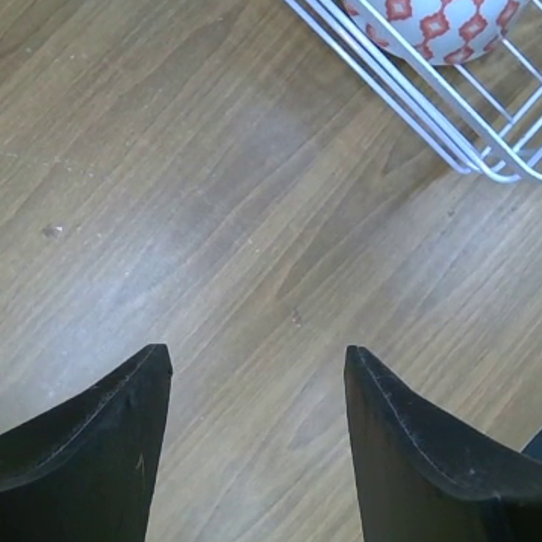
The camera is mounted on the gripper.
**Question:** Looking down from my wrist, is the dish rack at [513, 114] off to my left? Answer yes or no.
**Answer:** no

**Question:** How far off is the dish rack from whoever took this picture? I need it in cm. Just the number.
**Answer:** 36.5

